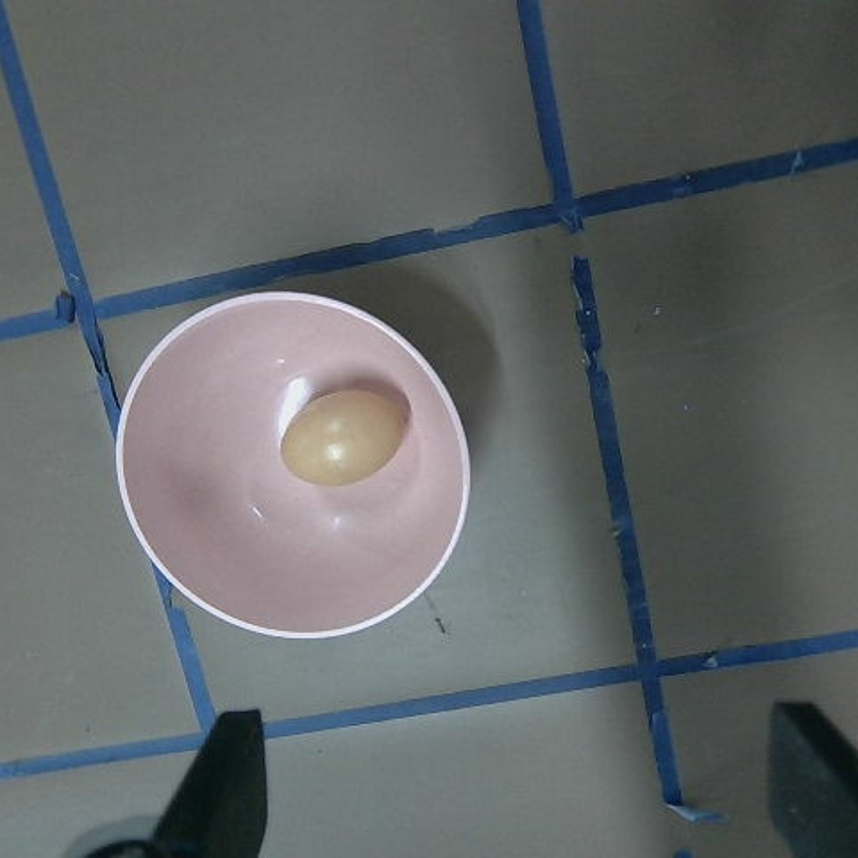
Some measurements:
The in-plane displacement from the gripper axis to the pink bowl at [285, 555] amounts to 9.0 cm to the left and 2.7 cm down.
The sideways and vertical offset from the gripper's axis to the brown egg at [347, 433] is 5.7 cm to the left and 3.4 cm up.
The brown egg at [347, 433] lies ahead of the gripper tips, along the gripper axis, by 21.6 cm.
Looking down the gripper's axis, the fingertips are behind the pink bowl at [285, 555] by 23.6 cm.
